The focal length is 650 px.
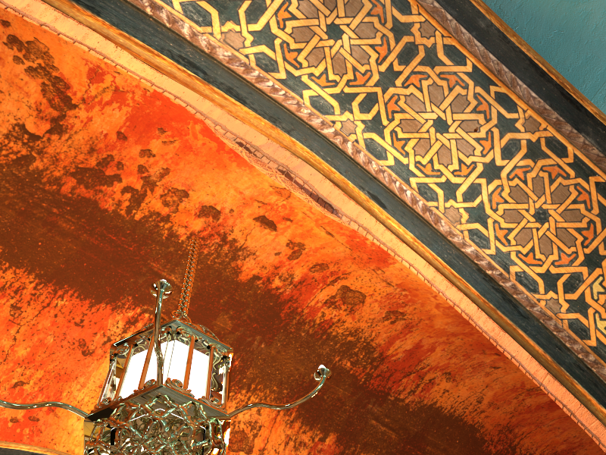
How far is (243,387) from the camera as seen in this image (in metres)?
4.56

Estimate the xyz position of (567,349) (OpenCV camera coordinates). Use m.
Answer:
(1.32, 0.61, 3.03)

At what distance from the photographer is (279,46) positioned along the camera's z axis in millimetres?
3048

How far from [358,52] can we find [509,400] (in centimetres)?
321

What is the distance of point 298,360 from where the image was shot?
470cm

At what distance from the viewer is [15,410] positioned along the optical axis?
3.87 metres

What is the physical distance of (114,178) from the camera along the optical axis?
4215mm

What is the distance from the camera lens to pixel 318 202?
3427 mm

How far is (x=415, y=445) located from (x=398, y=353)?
2.74ft

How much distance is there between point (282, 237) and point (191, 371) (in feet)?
6.05

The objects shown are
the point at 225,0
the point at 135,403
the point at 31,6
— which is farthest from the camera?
the point at 225,0

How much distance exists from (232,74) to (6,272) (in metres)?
1.95

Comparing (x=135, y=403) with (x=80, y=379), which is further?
(x=80, y=379)

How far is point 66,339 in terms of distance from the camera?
4188 mm

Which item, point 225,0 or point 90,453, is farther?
point 225,0

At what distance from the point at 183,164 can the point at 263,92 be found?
3.55 ft

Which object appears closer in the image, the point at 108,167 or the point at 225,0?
the point at 225,0

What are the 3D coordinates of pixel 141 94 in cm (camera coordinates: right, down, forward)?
(-80, -66, 369)

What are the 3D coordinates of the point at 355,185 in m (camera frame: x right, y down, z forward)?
(0.26, -0.21, 3.36)

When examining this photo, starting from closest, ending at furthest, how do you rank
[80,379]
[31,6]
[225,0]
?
[31,6], [225,0], [80,379]

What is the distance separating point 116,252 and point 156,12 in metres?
1.93

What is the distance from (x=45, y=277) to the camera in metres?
4.23

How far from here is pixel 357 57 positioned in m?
3.18
